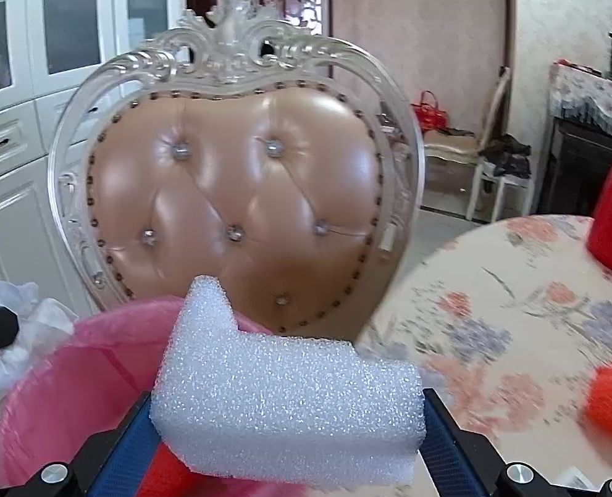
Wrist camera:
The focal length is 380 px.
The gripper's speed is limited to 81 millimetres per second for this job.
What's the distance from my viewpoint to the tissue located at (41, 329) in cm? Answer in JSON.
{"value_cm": 15.2}
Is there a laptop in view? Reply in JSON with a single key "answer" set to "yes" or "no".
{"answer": "no"}
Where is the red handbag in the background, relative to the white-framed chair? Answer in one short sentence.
The red handbag is on the seat of the white-framed chair.
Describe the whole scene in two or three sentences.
A gripper holds a piece of white foam in front of a container with a pink plastic liner. Behind it is an ornate silver-framed chair with a tufted, shiny padded back, next to a table with a floral cover. White cabinets are on the left, and another chair and a dark piece of furniture are in the background.
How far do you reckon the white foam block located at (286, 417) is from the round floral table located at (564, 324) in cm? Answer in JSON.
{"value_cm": 41.3}
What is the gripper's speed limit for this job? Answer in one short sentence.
The gripper's speed limit is 81 millimetres per second.
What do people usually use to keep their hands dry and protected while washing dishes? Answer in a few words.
Rubber gloves
